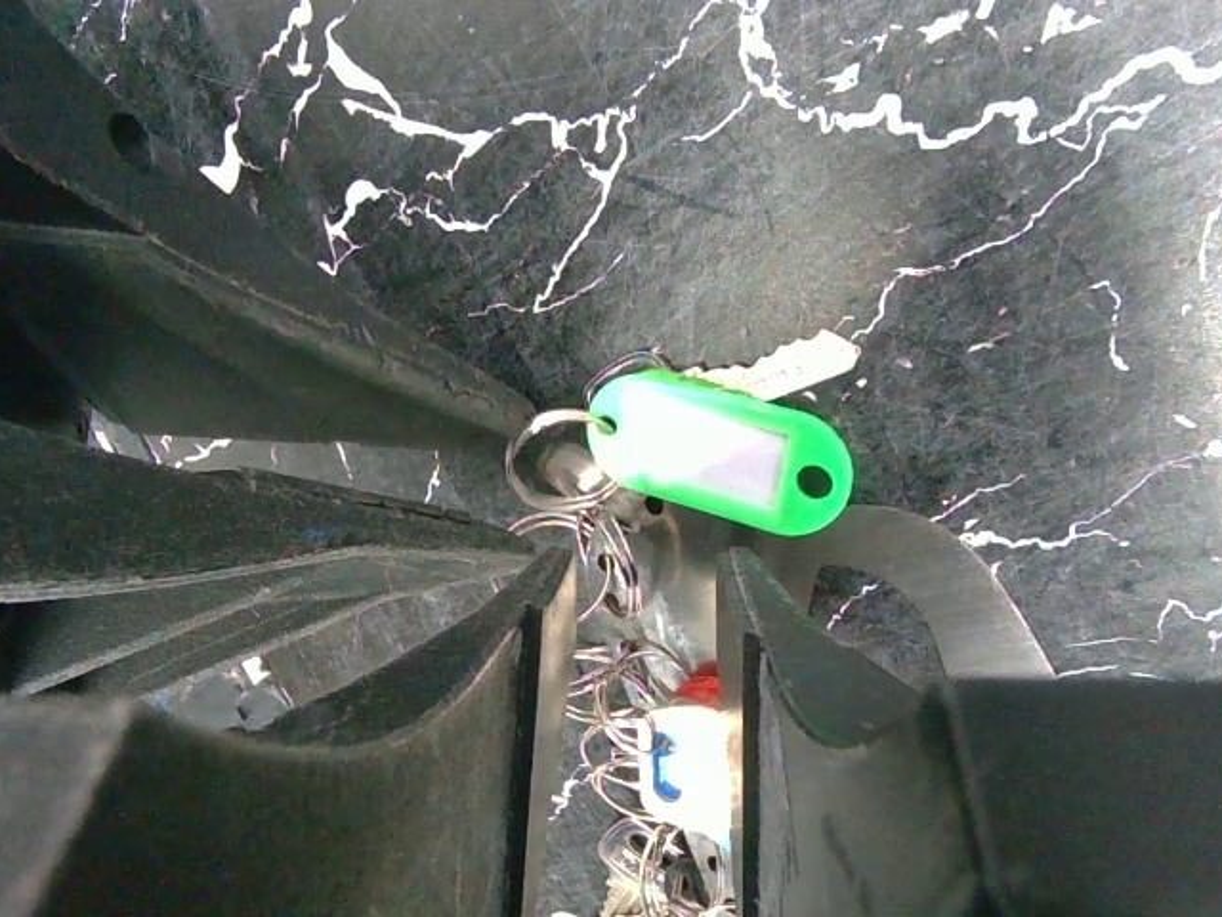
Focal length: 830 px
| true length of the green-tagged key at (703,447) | 5 centimetres |
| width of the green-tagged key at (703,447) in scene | 2 centimetres |
